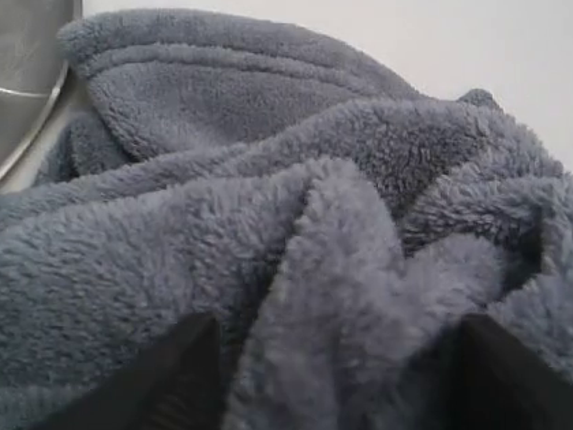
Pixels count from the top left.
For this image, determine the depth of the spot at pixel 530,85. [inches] 12
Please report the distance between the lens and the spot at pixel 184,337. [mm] 105
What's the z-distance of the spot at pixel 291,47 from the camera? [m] 0.24
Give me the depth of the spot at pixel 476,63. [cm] 31
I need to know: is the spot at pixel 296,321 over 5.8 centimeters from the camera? yes
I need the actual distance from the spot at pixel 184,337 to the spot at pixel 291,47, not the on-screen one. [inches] 6
